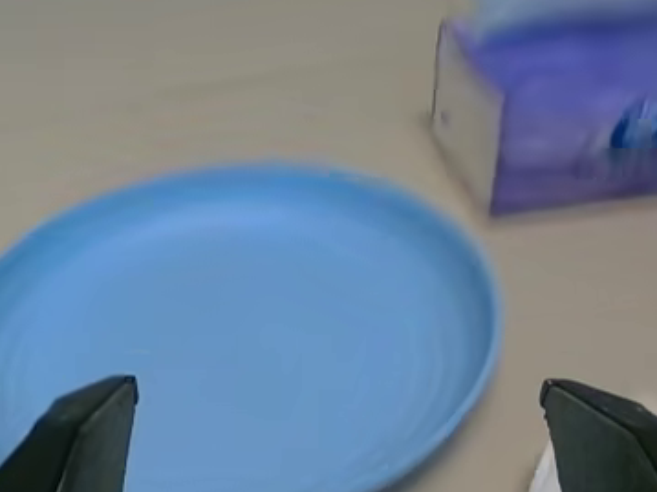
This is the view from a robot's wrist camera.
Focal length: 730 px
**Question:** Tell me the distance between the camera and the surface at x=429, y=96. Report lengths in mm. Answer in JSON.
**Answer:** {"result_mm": 431}

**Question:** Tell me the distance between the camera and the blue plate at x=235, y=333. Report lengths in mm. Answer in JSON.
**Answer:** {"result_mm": 258}

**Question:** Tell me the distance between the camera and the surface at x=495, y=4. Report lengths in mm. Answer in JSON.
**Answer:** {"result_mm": 311}

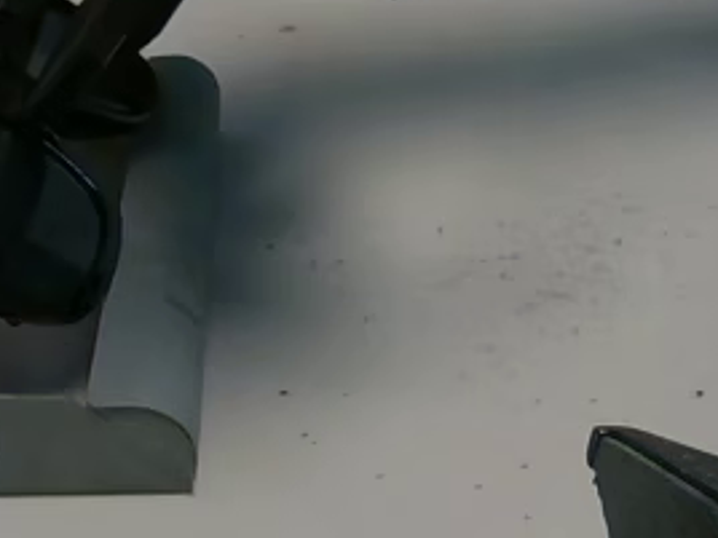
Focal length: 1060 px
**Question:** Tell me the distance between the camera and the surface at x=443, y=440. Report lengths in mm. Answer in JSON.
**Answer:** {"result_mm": 223}

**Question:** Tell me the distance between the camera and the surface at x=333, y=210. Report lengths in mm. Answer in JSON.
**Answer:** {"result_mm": 292}

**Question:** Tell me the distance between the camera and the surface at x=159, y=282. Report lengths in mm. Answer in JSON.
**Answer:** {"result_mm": 227}

